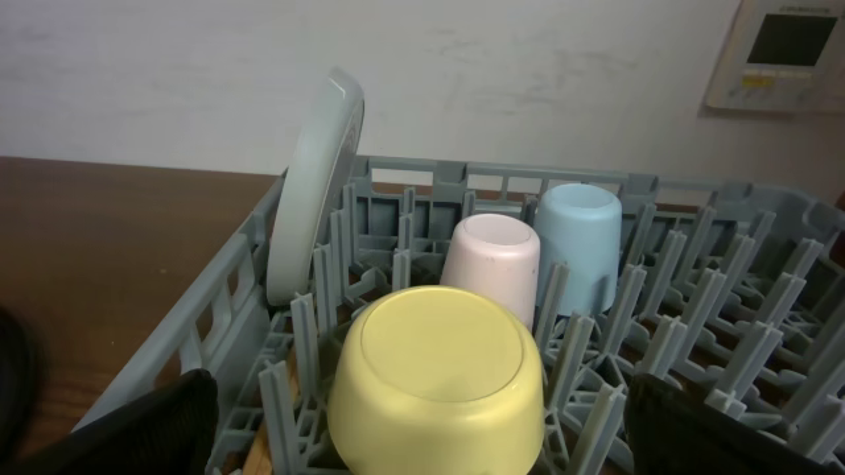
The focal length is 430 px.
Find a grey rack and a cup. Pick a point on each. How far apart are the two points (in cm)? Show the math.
Grey rack: pixel (722, 321), depth: about 36.5 cm
Cup: pixel (491, 265), depth: about 26.7 cm
Difference in the image plane: about 22.3 cm
Depth difference = 36.5 - 26.7 = 9.8 cm
Straight-line distance = sqrt(difference in the image plane^2 + depth difference^2) = sqrt(22.3^2 + 9.8^2) = 24.4 cm
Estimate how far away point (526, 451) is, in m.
0.190
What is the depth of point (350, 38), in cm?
54.1
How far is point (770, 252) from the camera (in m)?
0.436
